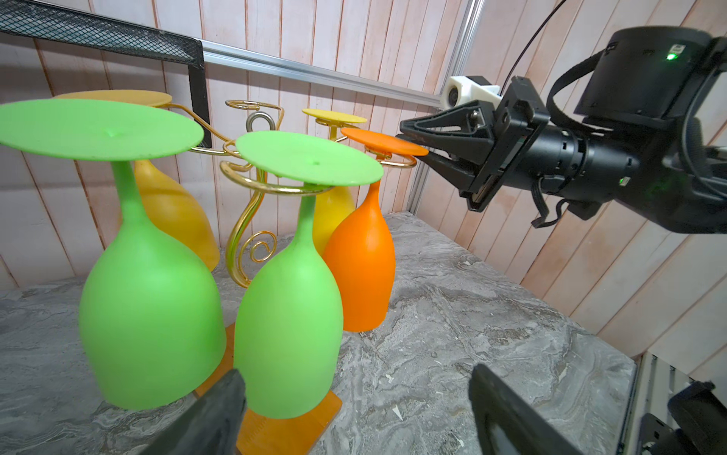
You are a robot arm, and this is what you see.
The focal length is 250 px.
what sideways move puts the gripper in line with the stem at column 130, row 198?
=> 12.4 centimetres left
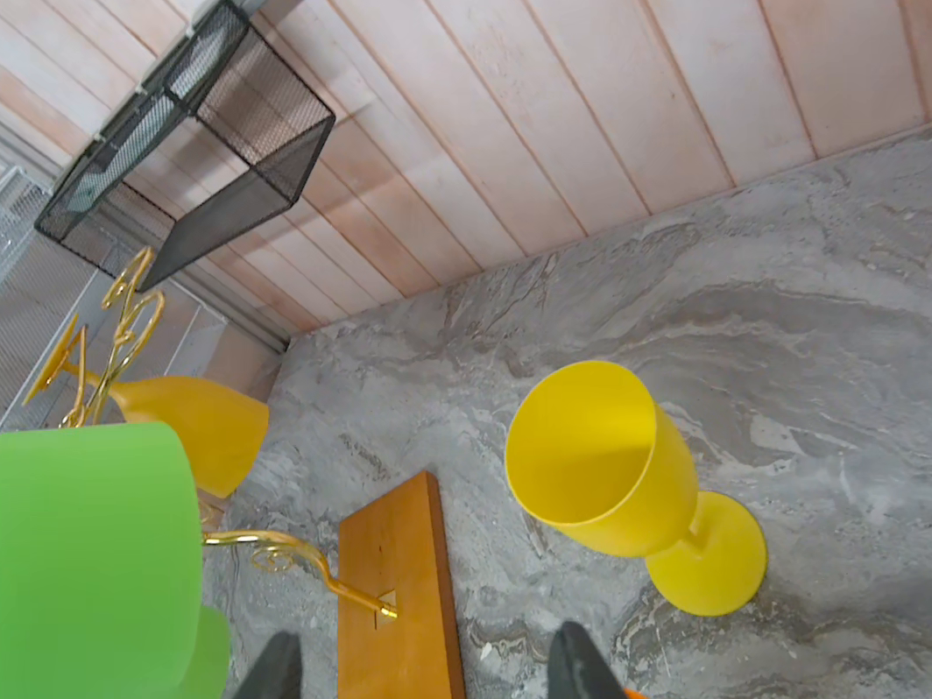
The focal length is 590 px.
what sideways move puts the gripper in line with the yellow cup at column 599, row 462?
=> 10.7 centimetres right
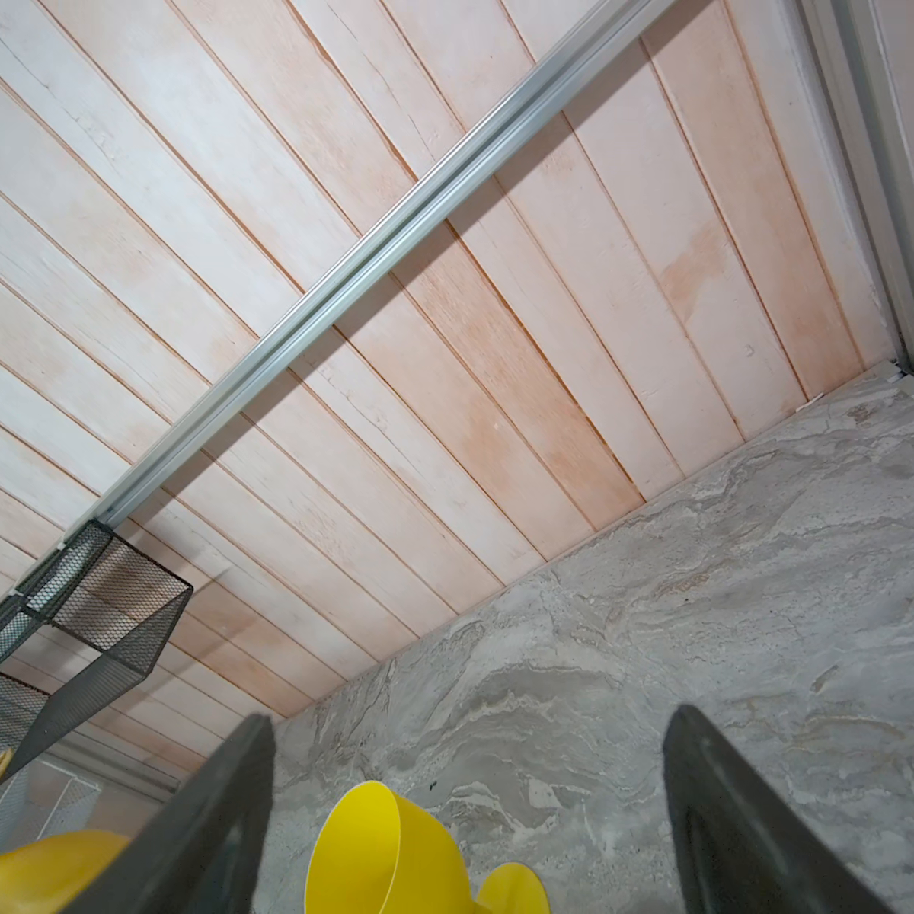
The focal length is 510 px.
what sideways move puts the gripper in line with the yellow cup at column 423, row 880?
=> 2.5 centimetres left
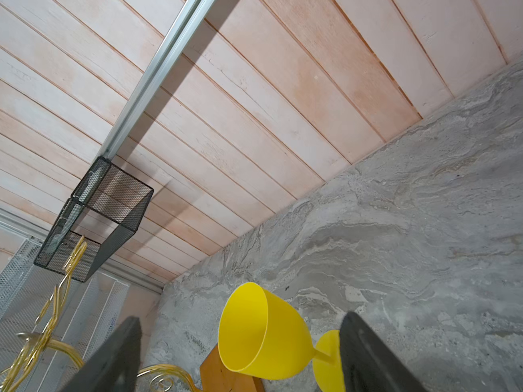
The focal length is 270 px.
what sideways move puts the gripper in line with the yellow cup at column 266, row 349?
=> 2.8 centimetres right
